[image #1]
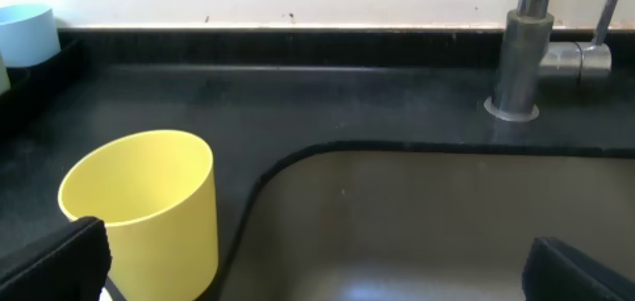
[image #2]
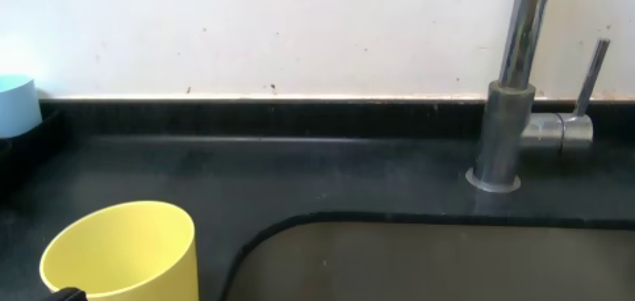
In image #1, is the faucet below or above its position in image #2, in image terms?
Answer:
above
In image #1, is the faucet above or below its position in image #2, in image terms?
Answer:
above
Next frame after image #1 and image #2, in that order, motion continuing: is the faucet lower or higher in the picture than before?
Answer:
lower
